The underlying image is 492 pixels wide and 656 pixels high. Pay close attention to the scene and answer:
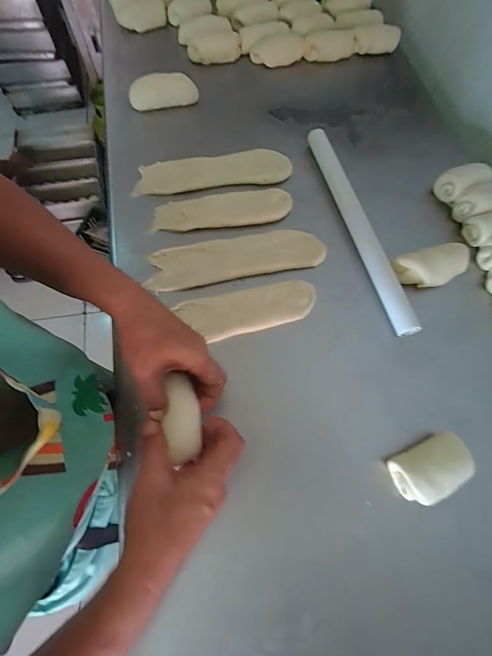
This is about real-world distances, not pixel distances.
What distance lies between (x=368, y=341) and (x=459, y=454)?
0.175 m

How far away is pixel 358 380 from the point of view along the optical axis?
0.452 metres

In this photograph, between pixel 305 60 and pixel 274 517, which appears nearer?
pixel 274 517

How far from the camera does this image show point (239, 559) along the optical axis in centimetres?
36.9

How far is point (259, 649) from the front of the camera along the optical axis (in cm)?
31.5

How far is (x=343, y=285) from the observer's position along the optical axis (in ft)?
1.583

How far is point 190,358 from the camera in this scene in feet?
0.974

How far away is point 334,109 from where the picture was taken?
0.664 m

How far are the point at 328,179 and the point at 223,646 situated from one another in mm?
662

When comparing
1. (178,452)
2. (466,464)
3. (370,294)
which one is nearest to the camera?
(178,452)

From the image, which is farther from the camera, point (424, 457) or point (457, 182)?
point (457, 182)

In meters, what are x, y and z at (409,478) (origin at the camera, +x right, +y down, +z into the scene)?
(0.188, 0.173, 0.349)

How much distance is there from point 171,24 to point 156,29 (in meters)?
0.038

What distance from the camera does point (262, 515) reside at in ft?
1.300

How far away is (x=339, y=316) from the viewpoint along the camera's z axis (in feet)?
1.519

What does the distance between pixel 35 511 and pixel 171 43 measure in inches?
36.73

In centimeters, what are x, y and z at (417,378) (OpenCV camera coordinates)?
(24.8, 7.4, 43.8)

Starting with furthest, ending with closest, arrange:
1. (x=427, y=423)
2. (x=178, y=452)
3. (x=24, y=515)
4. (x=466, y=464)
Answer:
(x=427, y=423)
(x=466, y=464)
(x=178, y=452)
(x=24, y=515)

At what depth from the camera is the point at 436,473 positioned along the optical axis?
0.338m

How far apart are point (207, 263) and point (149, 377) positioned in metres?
0.243

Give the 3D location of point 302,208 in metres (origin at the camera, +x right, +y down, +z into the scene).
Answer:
(0.104, -0.220, 0.556)

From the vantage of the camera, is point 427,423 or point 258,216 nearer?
point 427,423

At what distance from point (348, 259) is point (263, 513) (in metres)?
0.398
